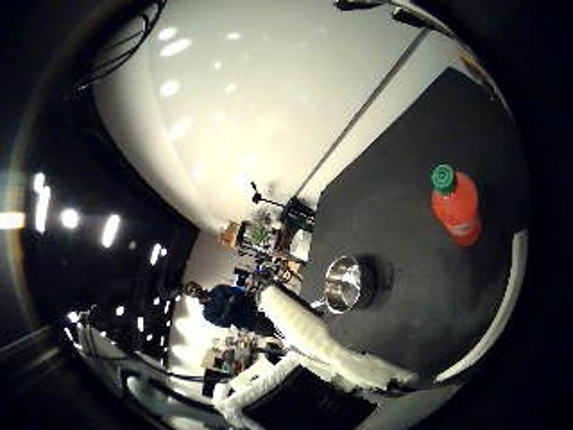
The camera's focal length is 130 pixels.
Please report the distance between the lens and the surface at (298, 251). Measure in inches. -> 52.6
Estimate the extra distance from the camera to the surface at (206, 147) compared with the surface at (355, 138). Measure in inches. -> 15.2
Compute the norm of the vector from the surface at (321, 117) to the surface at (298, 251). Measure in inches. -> 45.0
